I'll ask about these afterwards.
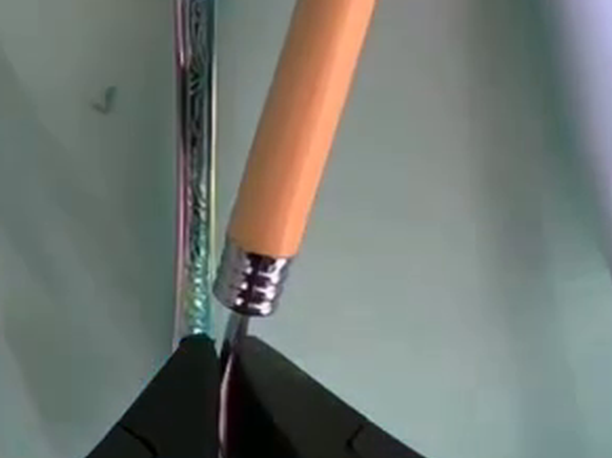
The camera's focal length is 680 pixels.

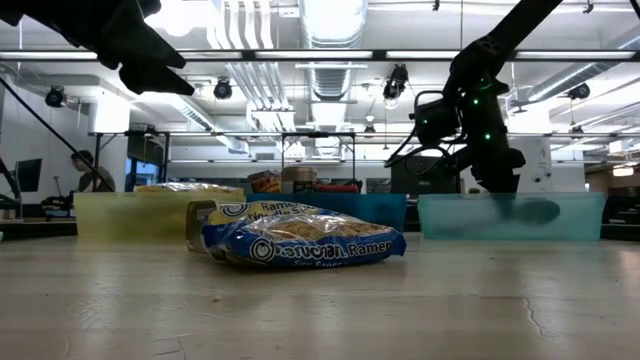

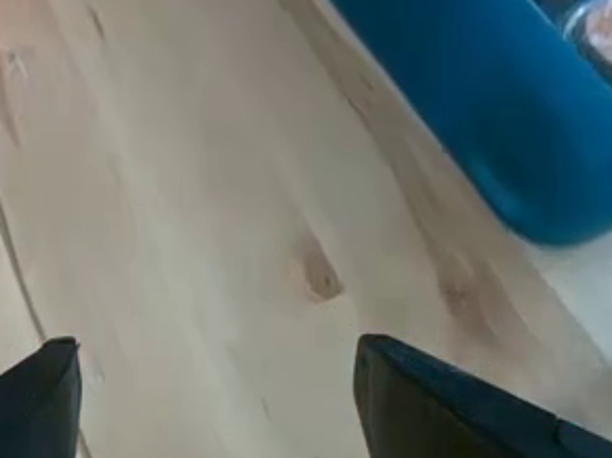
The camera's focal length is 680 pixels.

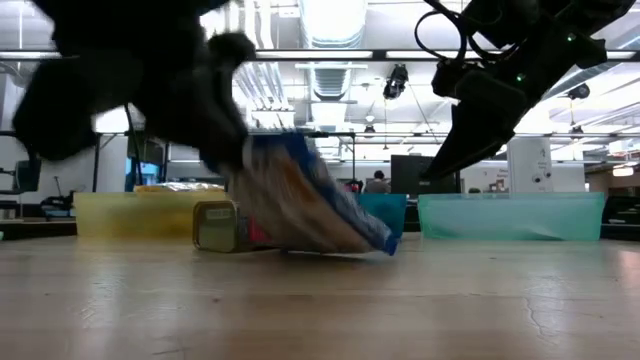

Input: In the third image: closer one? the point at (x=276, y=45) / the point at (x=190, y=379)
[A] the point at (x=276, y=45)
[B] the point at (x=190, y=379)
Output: B
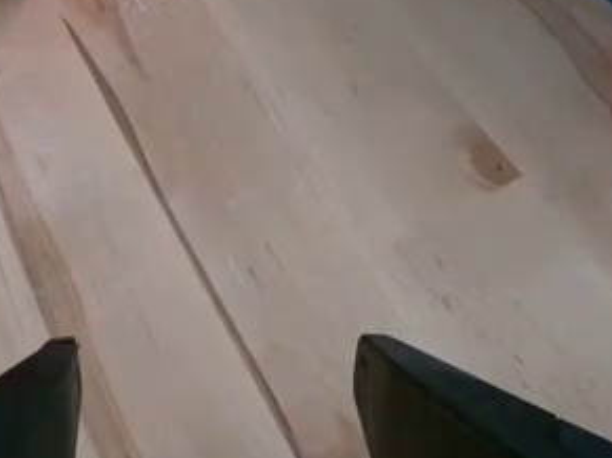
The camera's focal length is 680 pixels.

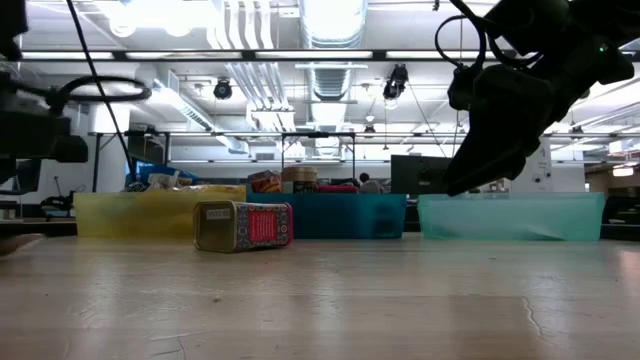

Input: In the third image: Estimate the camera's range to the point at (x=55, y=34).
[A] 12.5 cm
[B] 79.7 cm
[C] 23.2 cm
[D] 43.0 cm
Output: C
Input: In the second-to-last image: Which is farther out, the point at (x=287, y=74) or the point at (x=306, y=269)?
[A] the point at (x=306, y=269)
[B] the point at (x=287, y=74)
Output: B
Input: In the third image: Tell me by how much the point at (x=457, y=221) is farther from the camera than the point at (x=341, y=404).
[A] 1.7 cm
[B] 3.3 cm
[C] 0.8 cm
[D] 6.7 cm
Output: B
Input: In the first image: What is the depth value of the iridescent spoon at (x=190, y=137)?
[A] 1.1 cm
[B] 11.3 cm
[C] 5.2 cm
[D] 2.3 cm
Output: B
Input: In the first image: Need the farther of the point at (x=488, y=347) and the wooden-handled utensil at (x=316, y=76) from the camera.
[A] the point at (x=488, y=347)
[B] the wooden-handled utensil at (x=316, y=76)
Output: A
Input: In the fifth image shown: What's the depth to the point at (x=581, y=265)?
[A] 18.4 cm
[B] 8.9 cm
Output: A
